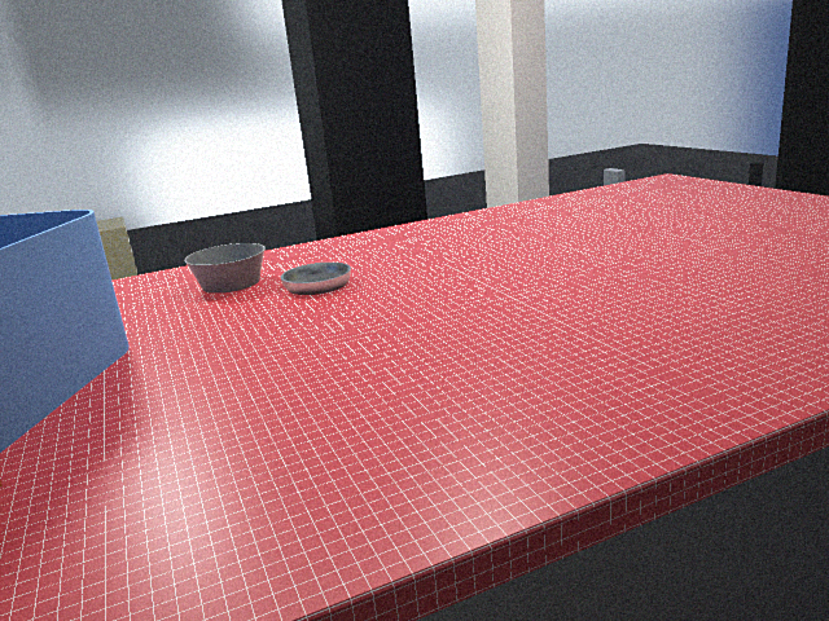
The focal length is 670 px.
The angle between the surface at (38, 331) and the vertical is 0°.
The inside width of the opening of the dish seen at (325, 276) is 7.8 centimeters.
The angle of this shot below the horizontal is 20°.
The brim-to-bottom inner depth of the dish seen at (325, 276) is 1.2 centimeters.
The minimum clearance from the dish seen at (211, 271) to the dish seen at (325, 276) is 3.6 centimeters.
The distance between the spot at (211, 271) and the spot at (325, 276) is 13.4 centimeters.
